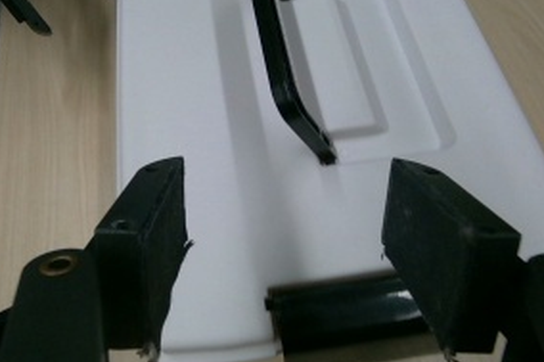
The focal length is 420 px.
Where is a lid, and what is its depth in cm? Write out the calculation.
Position in the image: (204, 119)
Edges: (117, 163), (502, 75)
Apparent size = sqrt((502 - 117)^2 + (163 - 75)^2) = 395 px
Physical size: about 17.7 cm
Distance from the camera = focal length * physical size / apparent size = 420 * 17.7 / 395 = 18.8 cm
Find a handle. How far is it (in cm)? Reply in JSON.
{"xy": [280, 62], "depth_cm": 14.4}
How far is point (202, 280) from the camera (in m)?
0.15
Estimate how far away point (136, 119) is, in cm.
18.4
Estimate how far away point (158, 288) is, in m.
0.08
